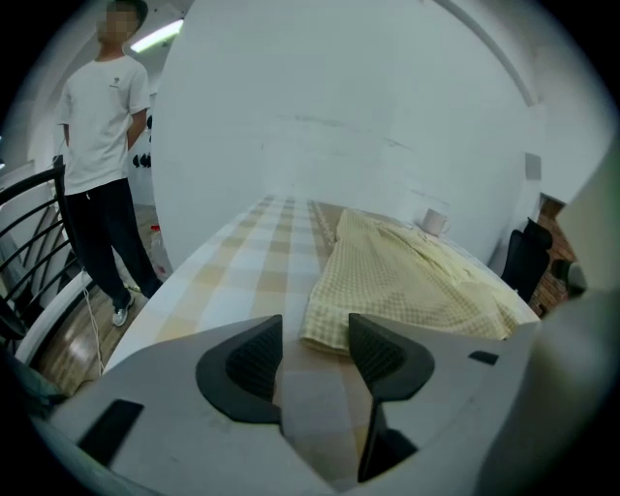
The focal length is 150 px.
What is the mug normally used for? It is normally used for holding drinks.
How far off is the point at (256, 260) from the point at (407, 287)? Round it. 0.18 m
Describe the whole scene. A gripper with black fingertips is over a surface covered in a pale checked cloth, with a yellow checked piece of fabric or clothing lying on it and a pale mug near the far edge. A person in a white T-shirt and dark trousers stands on the left by a black railing. A plain pale wall is behind the surface, and a dark chair is partly visible on the right.
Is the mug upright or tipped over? Upright.
